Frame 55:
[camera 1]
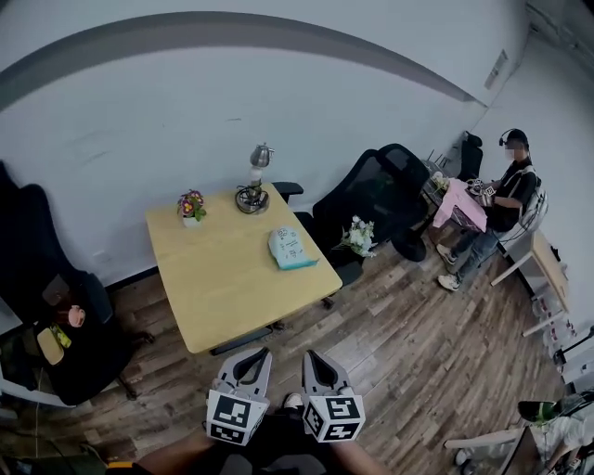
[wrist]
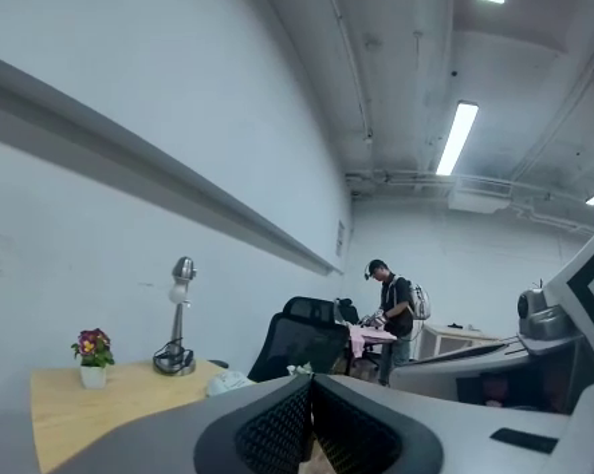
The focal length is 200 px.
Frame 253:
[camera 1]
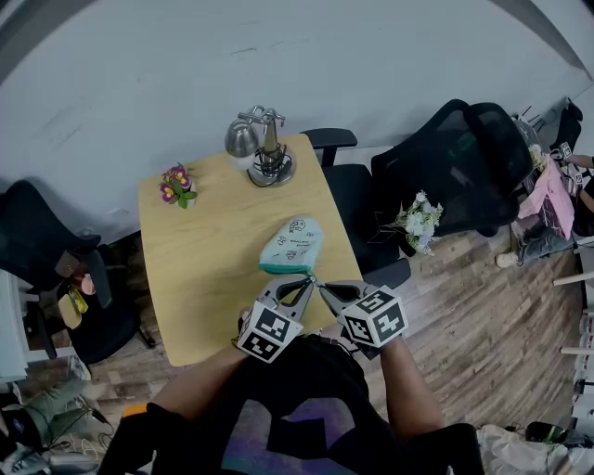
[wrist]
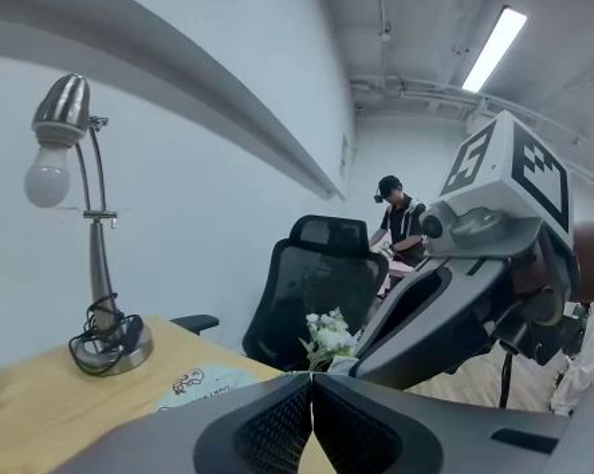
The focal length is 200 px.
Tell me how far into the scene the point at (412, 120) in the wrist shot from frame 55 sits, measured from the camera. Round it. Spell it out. Two hundred twenty-seven centimetres
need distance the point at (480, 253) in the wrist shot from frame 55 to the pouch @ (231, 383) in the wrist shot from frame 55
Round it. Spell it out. Four hundred forty centimetres
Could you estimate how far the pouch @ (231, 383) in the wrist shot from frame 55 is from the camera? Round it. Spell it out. Forty-five centimetres
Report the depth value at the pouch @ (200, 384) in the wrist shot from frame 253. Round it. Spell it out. Eighteen centimetres
